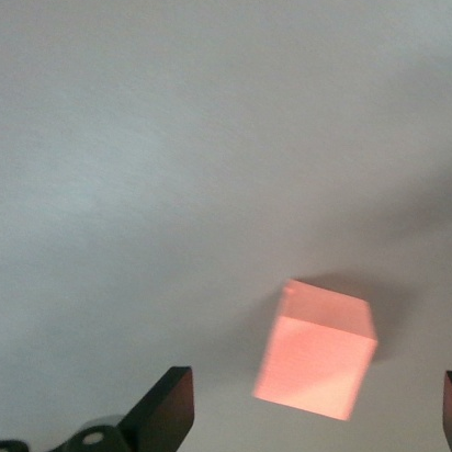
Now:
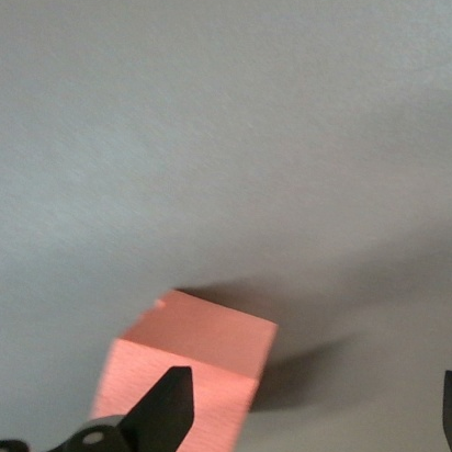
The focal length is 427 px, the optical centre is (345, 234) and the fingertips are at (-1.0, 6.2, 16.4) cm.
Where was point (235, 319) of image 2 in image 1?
[342, 300]
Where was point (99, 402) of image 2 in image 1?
[265, 358]
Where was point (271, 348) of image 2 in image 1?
[371, 316]
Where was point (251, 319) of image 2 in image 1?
[351, 298]
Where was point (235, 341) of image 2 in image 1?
[347, 314]
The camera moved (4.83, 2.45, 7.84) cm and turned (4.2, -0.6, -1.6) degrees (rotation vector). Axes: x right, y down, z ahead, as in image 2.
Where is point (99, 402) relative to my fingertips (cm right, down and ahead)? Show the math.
In image 1: (265, 358)
Lens distortion: small
With the camera's turn undone = (265, 358) rotated by (-4.2, 0.6, 1.6) degrees = (264, 390)
Disparity in x = 264 - 99 = 165 px
Pixels from centre = 264 - 345 = -81 px
Depth = (focal length * move right - pixels from centre * move ahead) / disparity = (427 * 4.83 - (-81) * 7.84) / 165 = (2062.41 - (-635.04)) / 165 = 2697.45 / 165 = 16.3 cm
Right of the camera ~ -9.5 cm
Down from the camera ~ 6.5 cm
From the fingertips = (right, down, depth) - fingertips = (-9.5, 6.5, 16.3) - (-1.0, 6.2, 16.4) = (-8.5, 0.3, -0.1) cm
Between the fingers? no
